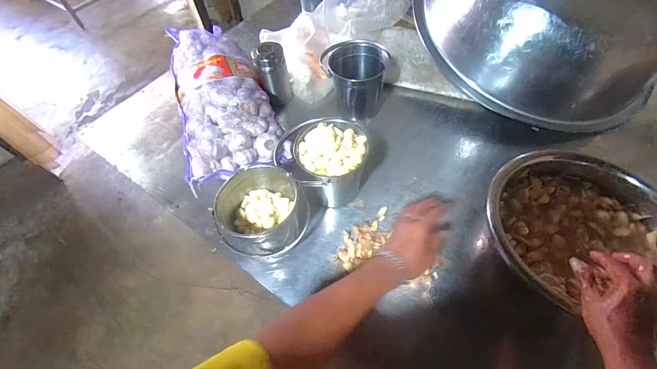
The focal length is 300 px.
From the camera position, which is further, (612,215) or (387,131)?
(387,131)

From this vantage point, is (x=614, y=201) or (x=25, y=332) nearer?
(x=614, y=201)

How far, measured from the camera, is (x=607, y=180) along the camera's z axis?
1.721ft

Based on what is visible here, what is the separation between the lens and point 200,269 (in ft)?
4.577

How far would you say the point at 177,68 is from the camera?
2.355ft

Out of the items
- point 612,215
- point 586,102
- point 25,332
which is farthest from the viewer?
point 25,332

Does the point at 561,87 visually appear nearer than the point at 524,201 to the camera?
No

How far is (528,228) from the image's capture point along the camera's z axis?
0.509 m

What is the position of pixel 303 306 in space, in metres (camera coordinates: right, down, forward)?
(-0.029, 0.142, 0.348)

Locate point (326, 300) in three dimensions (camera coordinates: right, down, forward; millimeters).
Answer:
(-2, 141, 363)

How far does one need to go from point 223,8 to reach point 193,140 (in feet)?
5.521

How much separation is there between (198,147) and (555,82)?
0.747 m

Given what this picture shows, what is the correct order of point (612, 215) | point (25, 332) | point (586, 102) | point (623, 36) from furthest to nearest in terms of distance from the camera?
point (25, 332) → point (586, 102) → point (623, 36) → point (612, 215)

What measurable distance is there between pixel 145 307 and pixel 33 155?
94.2cm

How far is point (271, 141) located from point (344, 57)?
0.816ft

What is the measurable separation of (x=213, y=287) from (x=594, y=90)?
58.25 inches

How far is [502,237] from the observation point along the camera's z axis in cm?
46.7

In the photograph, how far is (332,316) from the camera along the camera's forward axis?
34.7 cm

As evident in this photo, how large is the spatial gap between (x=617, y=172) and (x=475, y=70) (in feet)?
1.076

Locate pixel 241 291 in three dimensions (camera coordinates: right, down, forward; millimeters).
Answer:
(-389, 479, 1337)

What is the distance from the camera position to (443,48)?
2.304 feet

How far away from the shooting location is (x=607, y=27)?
0.636 metres

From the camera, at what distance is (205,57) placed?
703 millimetres
